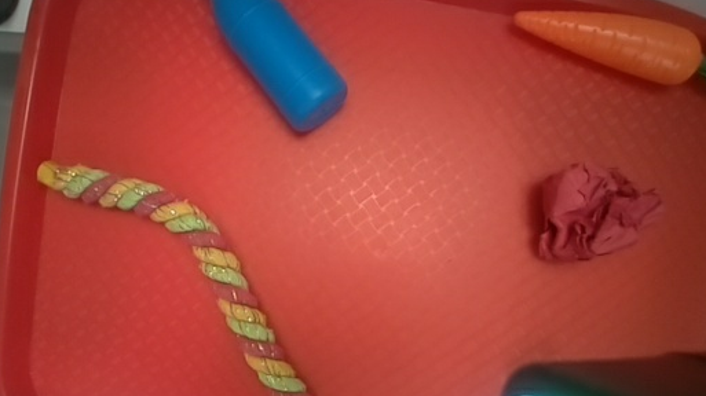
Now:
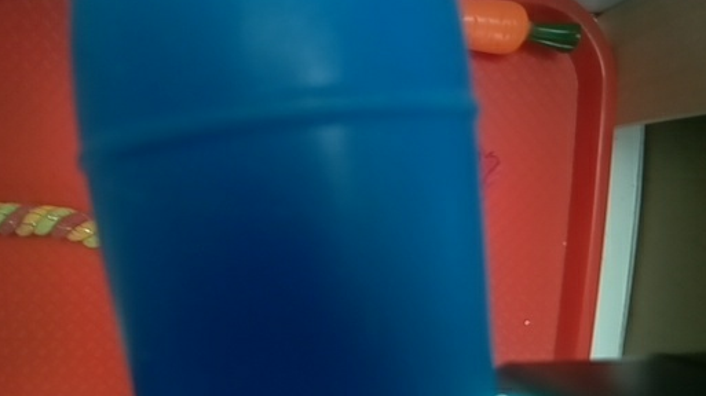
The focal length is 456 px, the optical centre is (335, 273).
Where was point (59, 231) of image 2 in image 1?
[143, 208]
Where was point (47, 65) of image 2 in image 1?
[166, 34]
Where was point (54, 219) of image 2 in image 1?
[140, 194]
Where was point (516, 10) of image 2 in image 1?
[690, 38]
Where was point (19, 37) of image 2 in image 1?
[143, 3]
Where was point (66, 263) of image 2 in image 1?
[144, 244]
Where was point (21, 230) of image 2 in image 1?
[104, 200]
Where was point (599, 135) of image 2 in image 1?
out of view
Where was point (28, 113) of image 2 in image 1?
[137, 81]
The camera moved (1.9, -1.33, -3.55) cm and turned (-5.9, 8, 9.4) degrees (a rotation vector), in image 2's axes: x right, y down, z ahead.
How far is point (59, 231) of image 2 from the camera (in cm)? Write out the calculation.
In image 1: (143, 208)
Lens distortion: too large to triangulate
Depth ≈ 23.9 cm
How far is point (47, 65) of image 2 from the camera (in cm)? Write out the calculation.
In image 1: (166, 34)
Lens distortion: too large to triangulate
Depth ≈ 23.2 cm
